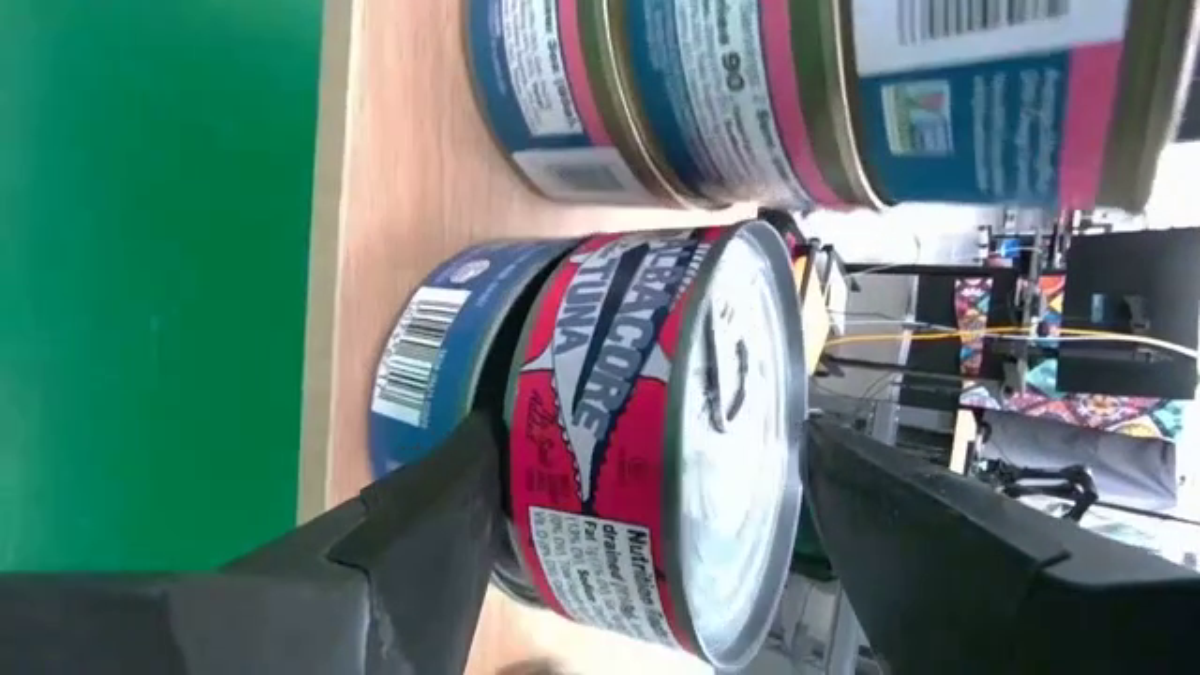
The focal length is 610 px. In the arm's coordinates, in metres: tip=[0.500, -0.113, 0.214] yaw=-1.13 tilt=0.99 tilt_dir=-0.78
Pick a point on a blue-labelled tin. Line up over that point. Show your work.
Blue-labelled tin: pixel (435, 336)
Where the gripper would land: (189, 366)
Error right in the picture ≈ -0.017 m (as if seen from straight overhead; perspective puts the point's pixel right of the landing spot)
Error up in the picture ≈ 0.018 m
Picture right, in the arm's axes = (cos(yaw), sin(yaw)) = (cos(-1.13), sin(-1.13)) = (0.427, -0.904)
Picture up, in the arm's axes = (-sin(yaw), cos(yaw)) = (0.904, 0.427)
Move = error right · picture right + error up · picture up = -0.017 · (0.427, -0.904) + 0.018 · (0.904, 0.427) = (0.009, 0.023) m
Target = tip + move = (0.500, -0.113) + (0.009, 0.023) = (0.509, -0.090) m
Distance to move = √(0.009² + 0.023²) = 0.025 m
Already lined up (within 0.02 m)? 0.025 ≥ 0.02, so no
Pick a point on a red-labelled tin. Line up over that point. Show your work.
Red-labelled tin: pixel (655, 441)
Where the gripper would land: (189, 366)
Error right in the picture ≈ -0.017 m (as if seen from straight overhead; perspective puts the point's pixel right of the landing spot)
Error up in the picture ≈ 0.005 m (as if seen from straight overhead; perspective puts the point's pixel below the landing spot)
Picture right, in the arm's axes = (cos(yaw), sin(yaw)) = (cos(-1.13), sin(-1.13)) = (0.427, -0.904)
Picture up, in the arm's axes = (-sin(yaw), cos(yaw)) = (0.904, 0.427)
Move = error right · picture right + error up · picture up = -0.017 · (0.427, -0.904) + 0.005 · (0.904, 0.427) = (-0.003, 0.018) m
Target = tip + move = (0.500, -0.113) + (-0.003, 0.018) = (0.497, -0.095) m
Distance to move = √((-0.003)² + 0.018²) = 0.018 m
Already lined up (within 0.02 m)? 0.018 < 0.02, so yes
